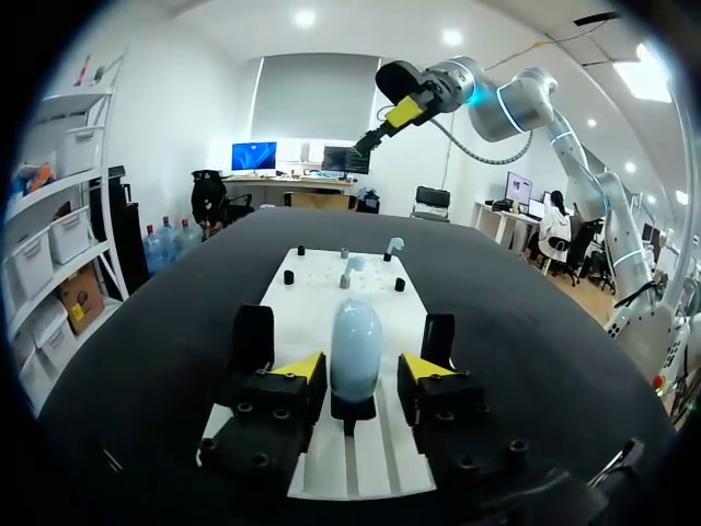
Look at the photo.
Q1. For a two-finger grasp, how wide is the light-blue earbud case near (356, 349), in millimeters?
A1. 21 mm.

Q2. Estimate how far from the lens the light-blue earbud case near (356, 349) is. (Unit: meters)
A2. 0.089 m.

